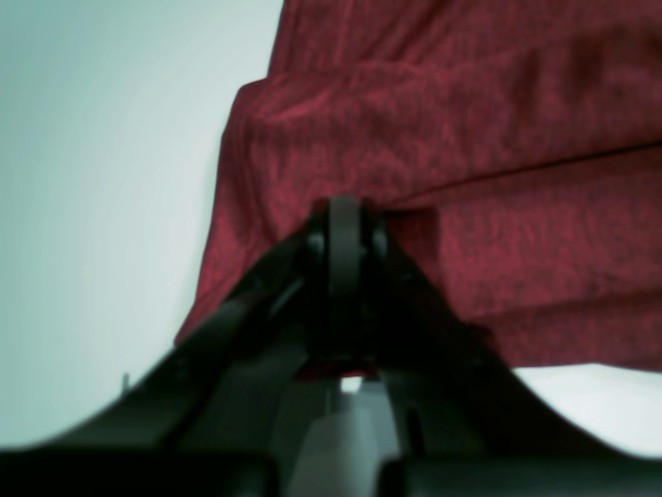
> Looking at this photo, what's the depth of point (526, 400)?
5.6 cm
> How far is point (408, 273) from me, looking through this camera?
8.9 cm
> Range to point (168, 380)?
5.9 cm
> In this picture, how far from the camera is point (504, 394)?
5.7 cm
